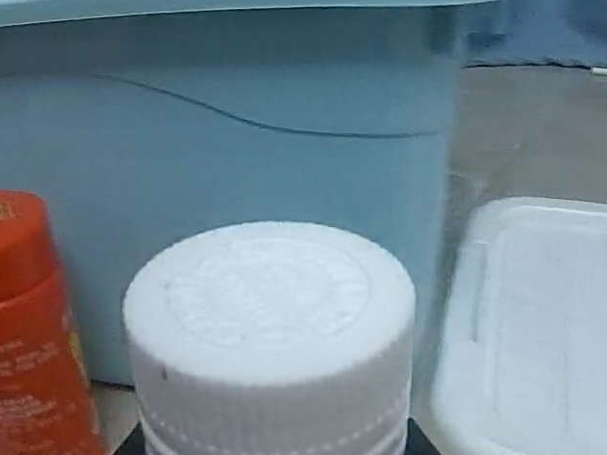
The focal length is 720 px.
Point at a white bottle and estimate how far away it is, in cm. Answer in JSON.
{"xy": [271, 338], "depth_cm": 9.5}
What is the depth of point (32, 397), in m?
0.233
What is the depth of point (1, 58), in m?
0.222
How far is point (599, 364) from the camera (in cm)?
28.6
